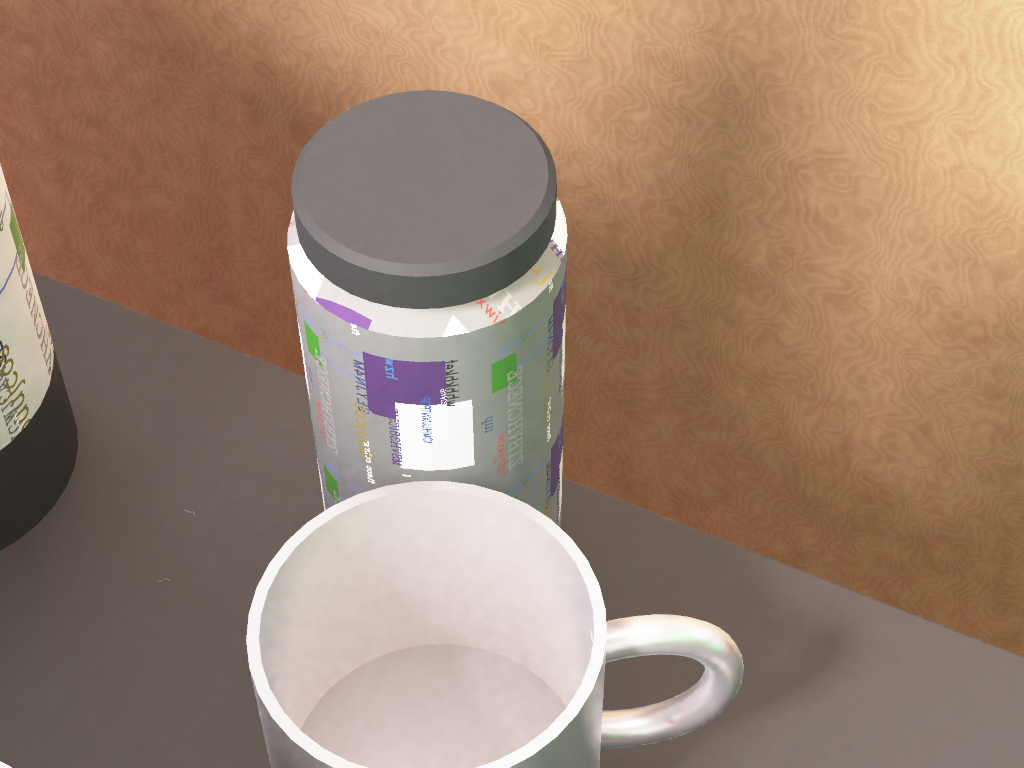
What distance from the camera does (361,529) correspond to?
49.0cm

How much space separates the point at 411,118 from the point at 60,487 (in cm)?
18.7

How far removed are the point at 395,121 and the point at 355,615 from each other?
13.8 centimetres

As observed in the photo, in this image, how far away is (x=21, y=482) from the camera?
1.826 feet

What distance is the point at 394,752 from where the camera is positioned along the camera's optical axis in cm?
51.9

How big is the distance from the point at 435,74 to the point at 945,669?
1.823 feet

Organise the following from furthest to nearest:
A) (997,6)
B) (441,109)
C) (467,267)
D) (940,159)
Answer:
1. (940,159)
2. (997,6)
3. (441,109)
4. (467,267)

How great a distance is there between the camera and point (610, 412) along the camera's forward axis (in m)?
1.152

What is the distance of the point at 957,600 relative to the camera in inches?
44.36

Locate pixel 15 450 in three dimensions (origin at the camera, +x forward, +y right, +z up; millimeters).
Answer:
(547, -143, -19)

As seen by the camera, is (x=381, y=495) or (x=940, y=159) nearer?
(x=381, y=495)

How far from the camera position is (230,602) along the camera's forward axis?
0.555 meters

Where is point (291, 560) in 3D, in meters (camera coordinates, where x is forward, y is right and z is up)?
(0.474, -0.055, -0.044)

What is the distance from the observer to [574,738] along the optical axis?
45.0 centimetres

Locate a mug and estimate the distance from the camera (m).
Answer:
(456,641), 0.539 m

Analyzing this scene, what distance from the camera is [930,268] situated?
946 mm

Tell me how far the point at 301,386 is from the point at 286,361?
2.214 ft

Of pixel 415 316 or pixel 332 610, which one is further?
pixel 332 610
